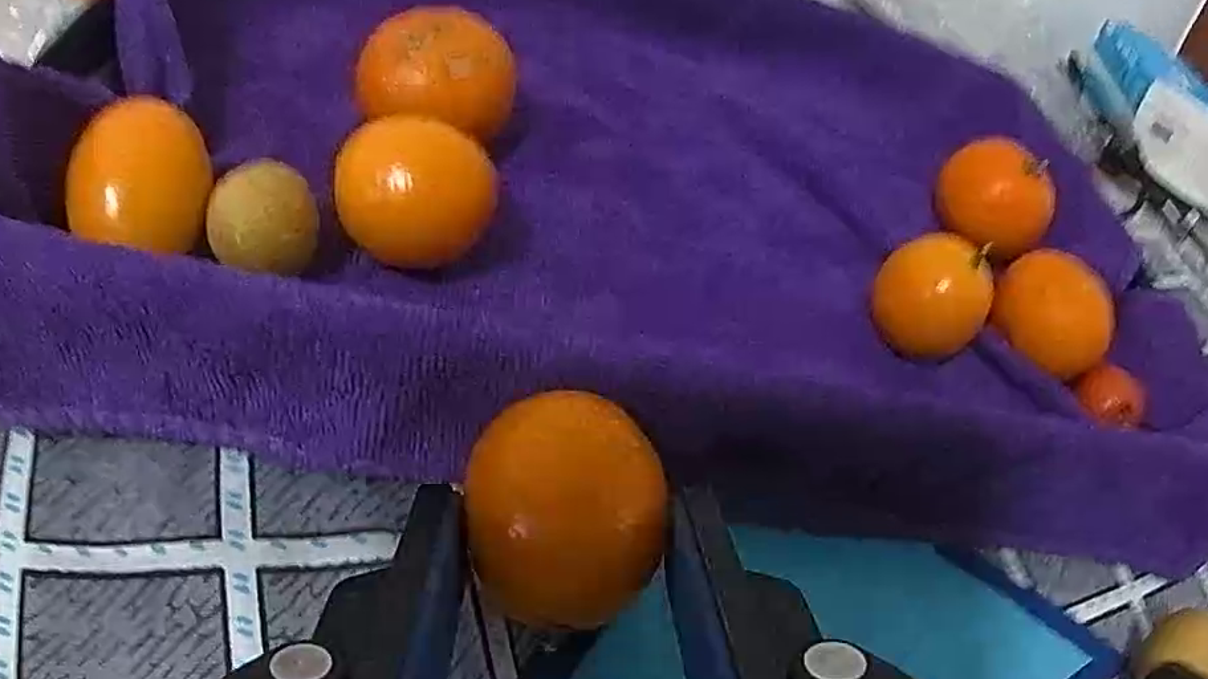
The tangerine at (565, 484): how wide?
2.9 centimetres

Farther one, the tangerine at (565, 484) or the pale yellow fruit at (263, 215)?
the pale yellow fruit

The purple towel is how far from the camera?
24.9 centimetres

